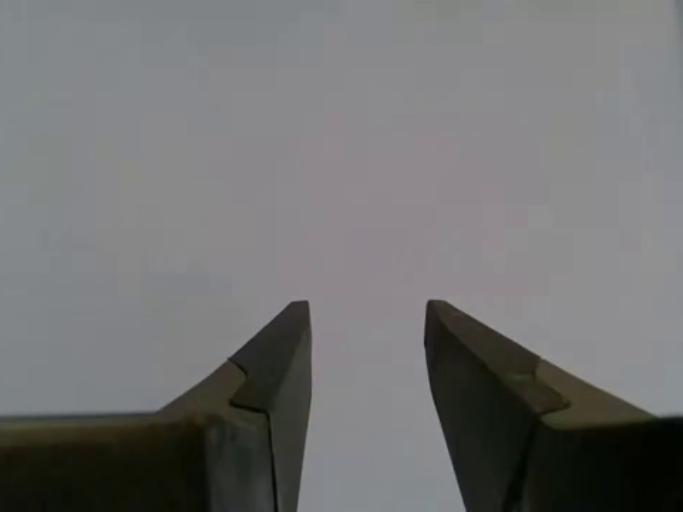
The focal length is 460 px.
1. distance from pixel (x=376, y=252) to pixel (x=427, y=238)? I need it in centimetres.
3.5
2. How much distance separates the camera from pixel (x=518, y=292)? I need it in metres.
0.296
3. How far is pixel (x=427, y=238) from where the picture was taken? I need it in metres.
0.287
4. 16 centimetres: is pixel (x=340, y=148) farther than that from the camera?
yes
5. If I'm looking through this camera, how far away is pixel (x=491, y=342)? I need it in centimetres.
8.5
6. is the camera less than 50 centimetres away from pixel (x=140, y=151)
yes
